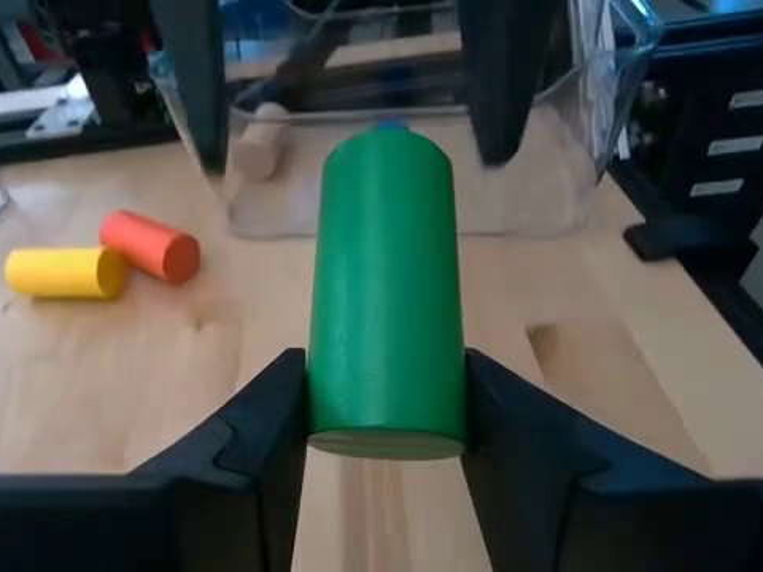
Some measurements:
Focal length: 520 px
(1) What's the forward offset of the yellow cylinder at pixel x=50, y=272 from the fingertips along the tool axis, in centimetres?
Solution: 18.5cm
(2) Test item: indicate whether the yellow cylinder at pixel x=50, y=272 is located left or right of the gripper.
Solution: Left
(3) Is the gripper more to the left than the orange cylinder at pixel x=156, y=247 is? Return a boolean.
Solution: False
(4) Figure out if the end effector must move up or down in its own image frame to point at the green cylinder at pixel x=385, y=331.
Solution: Up
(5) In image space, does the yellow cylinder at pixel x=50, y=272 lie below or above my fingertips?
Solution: Above
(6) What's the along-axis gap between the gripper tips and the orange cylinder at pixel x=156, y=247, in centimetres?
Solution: 19.0cm
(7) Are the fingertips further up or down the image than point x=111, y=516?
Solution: Up
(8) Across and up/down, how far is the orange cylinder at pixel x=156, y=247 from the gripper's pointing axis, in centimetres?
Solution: 11.2cm to the left / 2.2cm down
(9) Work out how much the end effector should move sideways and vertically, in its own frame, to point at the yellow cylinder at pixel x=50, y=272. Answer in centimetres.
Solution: 17.4cm to the left / 3.6cm down
